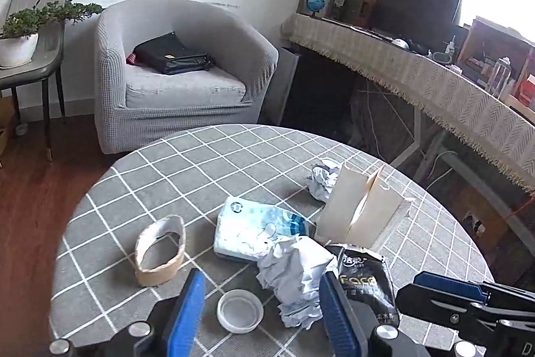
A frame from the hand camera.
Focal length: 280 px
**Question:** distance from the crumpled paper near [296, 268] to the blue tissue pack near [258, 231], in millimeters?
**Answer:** Straight-line distance, the crumpled paper near [296, 268] to the blue tissue pack near [258, 231]: 67 mm.

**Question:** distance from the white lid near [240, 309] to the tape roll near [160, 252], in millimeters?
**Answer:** Straight-line distance, the white lid near [240, 309] to the tape roll near [160, 252]: 78 mm.

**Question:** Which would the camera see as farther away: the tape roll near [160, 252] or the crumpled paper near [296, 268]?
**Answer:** Between the crumpled paper near [296, 268] and the tape roll near [160, 252], the one that lies farther from the camera is the tape roll.

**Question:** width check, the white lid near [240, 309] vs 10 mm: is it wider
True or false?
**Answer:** True

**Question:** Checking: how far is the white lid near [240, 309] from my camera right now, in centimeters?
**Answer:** The camera is separated from the white lid near [240, 309] by 18.9 cm.

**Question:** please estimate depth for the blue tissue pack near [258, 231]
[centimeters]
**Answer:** Looking through the camera, the blue tissue pack near [258, 231] is about 23.4 cm away.

